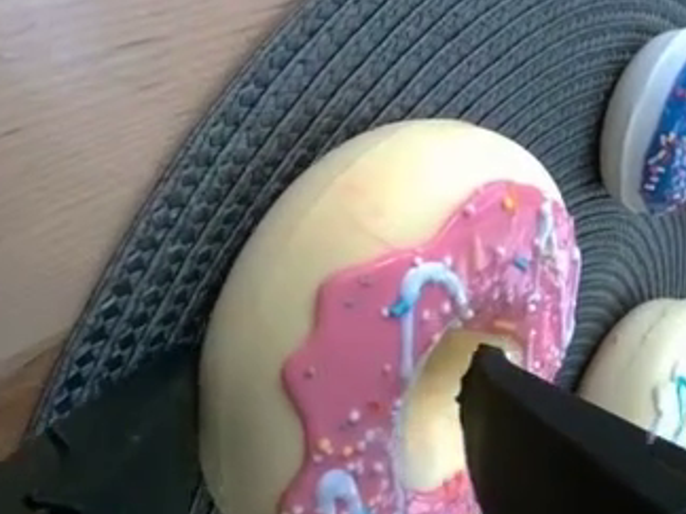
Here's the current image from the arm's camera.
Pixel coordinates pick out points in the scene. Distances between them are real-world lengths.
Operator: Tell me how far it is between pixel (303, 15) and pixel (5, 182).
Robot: 5.2 centimetres
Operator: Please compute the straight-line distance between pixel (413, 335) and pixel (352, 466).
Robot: 2.1 centimetres
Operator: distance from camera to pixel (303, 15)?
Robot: 10.6 centimetres
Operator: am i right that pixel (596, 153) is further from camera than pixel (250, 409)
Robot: yes
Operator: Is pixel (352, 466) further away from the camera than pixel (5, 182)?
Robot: yes
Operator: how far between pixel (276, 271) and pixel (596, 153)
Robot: 13.2 centimetres
